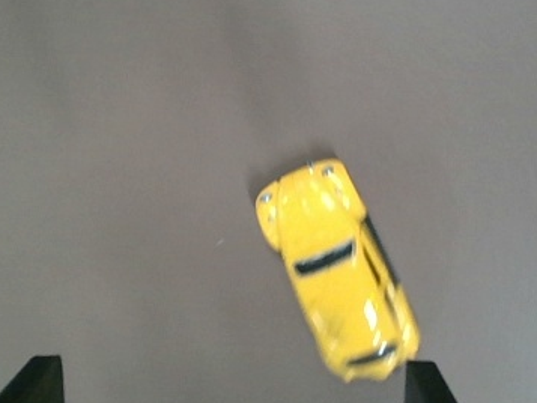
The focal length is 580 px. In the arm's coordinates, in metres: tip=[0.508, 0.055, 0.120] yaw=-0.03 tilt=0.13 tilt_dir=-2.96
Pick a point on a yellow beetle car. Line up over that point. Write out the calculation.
Yellow beetle car: pixel (312, 214)
Where the gripper would land: (278, 261)
Gap right in the picture ≈ 0.015 m
Gap up in the picture ≈ 0.022 m
Picture right, in the arm's axes = (cos(yaw), sin(yaw)) = (cos(-0.03), sin(-0.03)) = (1.000, -0.030)
Picture up, in the arm's axes = (-sin(yaw), cos(yaw)) = (0.030, 1.000)
Move = gap right * picture right + gap up * picture up = 0.015 * (1.000, -0.030) + 0.022 * (0.030, 1.000) = (0.016, 0.022) m
Goal = tip + move = (0.508, 0.055) + (0.016, 0.022) = (0.524, 0.077) m
Length of the move = sqrt(0.016^2 + 0.022^2) = 0.027 m
Lined up already (within 0.02 m)? 0.027 >= 0.02, so no
